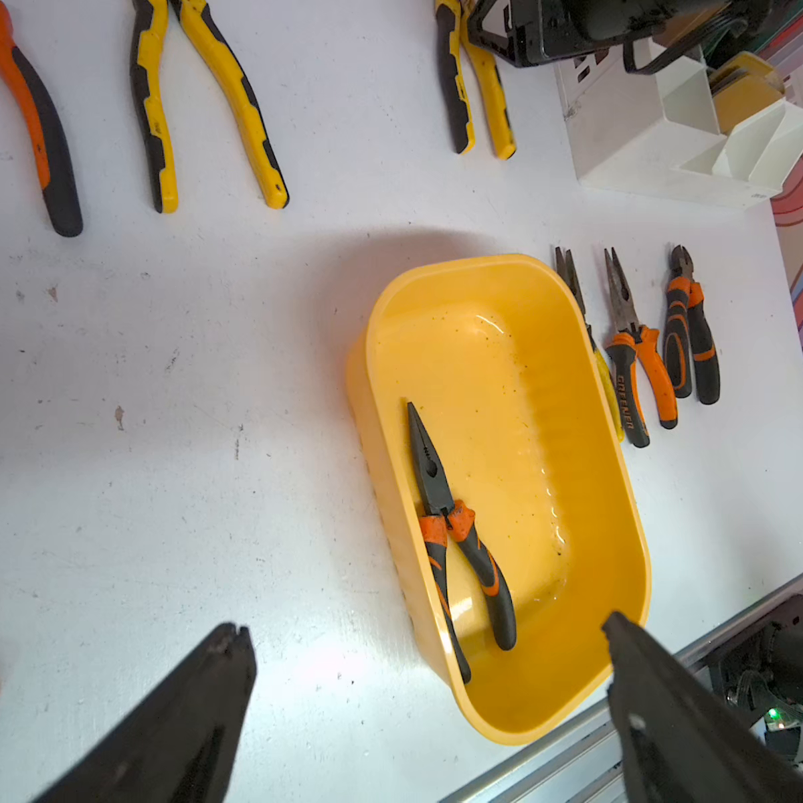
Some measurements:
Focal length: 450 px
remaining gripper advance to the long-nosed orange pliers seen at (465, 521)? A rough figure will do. Around 16 cm forward.
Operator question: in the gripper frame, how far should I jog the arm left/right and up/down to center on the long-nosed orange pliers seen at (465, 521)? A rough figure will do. The gripper should go 3 cm to the right and 11 cm down.
